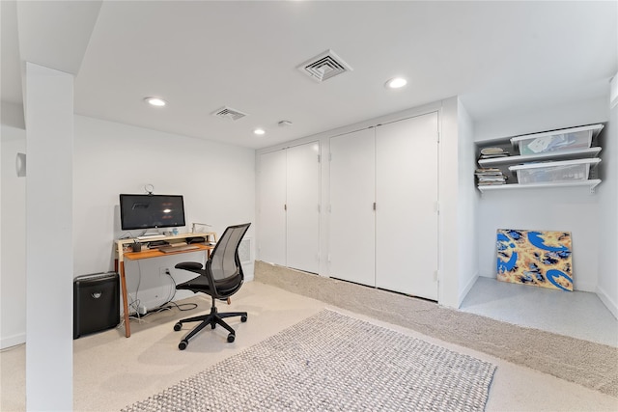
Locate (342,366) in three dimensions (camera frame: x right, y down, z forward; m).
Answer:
(0.26, 1.26, 1.97)

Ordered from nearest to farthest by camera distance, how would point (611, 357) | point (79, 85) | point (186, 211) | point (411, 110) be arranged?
point (611, 357) → point (79, 85) → point (411, 110) → point (186, 211)

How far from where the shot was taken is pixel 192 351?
2186mm

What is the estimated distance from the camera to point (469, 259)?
2783mm

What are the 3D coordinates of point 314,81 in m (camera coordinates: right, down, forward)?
(0.04, -1.01, 2.04)

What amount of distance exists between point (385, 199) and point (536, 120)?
5.65 ft

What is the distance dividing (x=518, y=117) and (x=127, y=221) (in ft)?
14.7

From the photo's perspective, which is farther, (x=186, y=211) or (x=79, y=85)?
(x=186, y=211)

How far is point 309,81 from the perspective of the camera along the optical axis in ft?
6.68

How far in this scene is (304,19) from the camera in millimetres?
1361

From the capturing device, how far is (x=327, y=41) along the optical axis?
154 centimetres

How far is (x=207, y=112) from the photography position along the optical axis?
8.78ft

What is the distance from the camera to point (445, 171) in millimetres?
2406

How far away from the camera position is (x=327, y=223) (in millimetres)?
3377

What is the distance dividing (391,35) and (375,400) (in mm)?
2269

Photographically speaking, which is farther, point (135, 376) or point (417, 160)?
point (417, 160)

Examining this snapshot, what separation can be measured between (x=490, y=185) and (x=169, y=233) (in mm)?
3949

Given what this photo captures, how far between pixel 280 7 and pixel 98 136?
275 centimetres

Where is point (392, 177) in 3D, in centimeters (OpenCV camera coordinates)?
(92, -32, 276)

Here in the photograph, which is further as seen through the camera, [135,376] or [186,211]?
[186,211]

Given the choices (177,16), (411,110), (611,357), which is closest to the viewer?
(177,16)

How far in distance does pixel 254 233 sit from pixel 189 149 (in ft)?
5.63

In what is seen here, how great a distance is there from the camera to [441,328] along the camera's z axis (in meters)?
2.33
